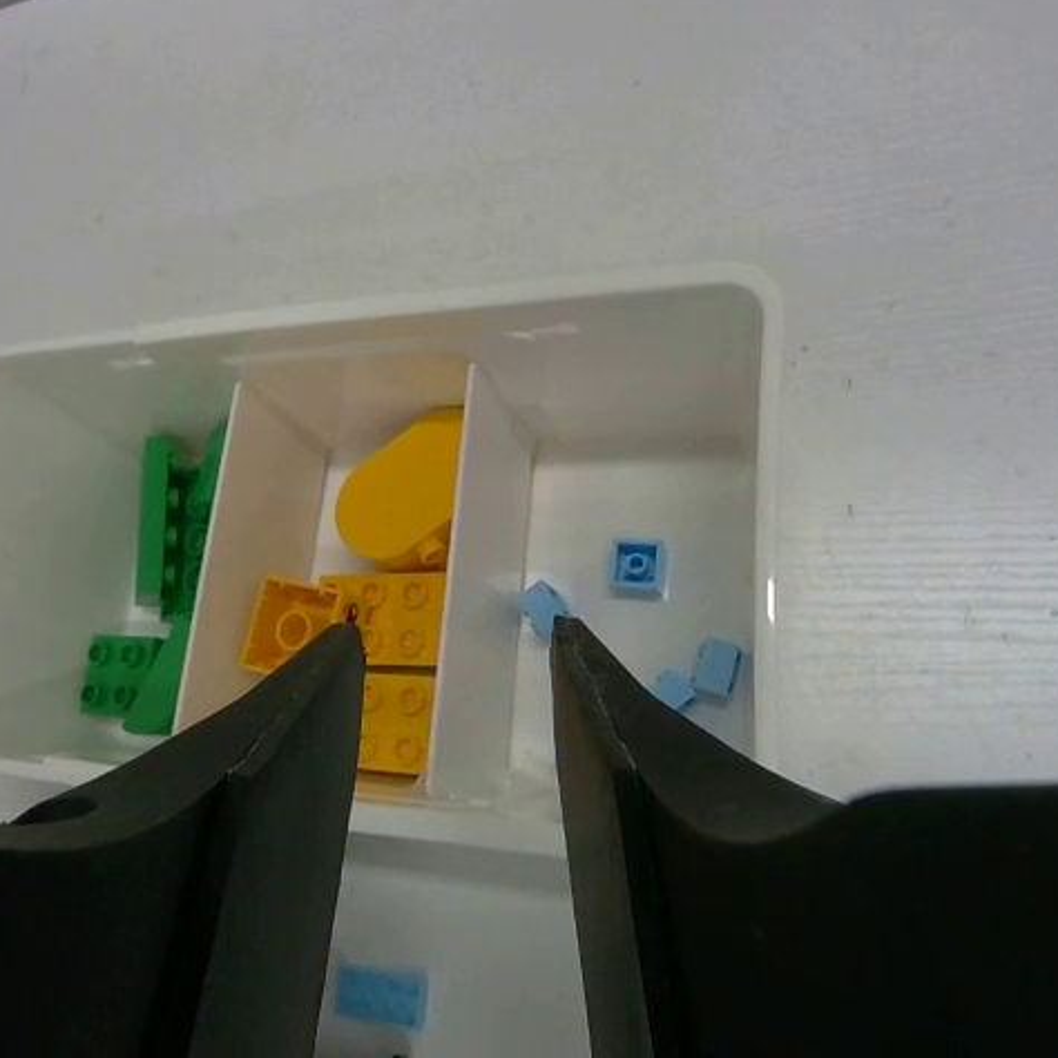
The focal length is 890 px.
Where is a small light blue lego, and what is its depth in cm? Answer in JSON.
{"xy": [380, 996], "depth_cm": 28.7}
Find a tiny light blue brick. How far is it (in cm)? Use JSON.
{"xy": [717, 661], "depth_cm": 26.1}
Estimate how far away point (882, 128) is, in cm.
31.1
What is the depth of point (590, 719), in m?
0.100
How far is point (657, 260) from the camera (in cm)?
32.9
